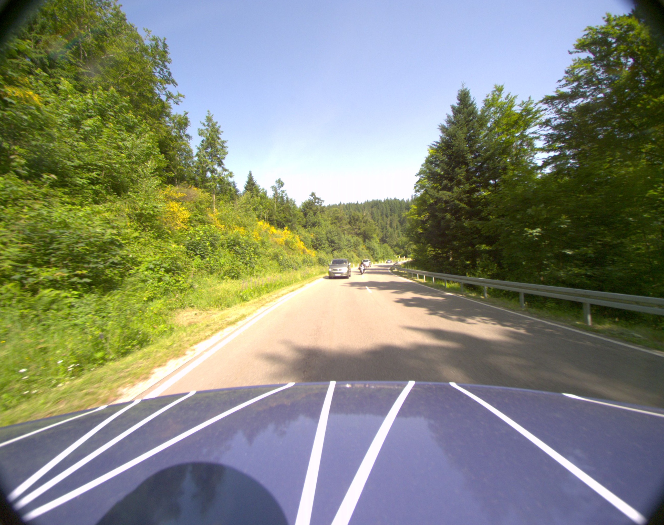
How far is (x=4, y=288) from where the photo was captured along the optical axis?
5.23 meters

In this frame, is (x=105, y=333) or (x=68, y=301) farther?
(x=68, y=301)

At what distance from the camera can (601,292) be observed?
27.6 ft

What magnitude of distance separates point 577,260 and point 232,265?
665 inches

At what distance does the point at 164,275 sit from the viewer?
30.4 ft

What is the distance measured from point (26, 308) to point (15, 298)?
375 millimetres

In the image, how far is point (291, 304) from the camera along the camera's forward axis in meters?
9.52

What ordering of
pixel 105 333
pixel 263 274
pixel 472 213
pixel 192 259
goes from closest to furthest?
pixel 105 333 → pixel 192 259 → pixel 263 274 → pixel 472 213

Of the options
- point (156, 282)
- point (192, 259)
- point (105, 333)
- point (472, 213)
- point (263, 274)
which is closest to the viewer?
point (105, 333)

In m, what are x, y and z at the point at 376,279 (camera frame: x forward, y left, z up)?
(21.56, -4.00, -1.30)

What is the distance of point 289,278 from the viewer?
19.9m

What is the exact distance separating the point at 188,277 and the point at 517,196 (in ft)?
48.4

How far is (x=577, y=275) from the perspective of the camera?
306 inches

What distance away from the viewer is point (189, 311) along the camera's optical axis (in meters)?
8.98

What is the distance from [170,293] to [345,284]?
36.9ft

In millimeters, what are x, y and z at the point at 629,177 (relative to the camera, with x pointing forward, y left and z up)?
(9388, -11907, 3511)

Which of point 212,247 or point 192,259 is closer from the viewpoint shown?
point 192,259

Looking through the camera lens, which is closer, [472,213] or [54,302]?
[54,302]

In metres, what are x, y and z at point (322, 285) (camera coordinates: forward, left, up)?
(16.79, 0.75, -1.47)

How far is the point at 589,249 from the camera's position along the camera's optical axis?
8.66 metres

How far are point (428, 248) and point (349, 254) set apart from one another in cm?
4238

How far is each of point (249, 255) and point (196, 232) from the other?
8.15m

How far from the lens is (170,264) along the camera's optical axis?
9224mm
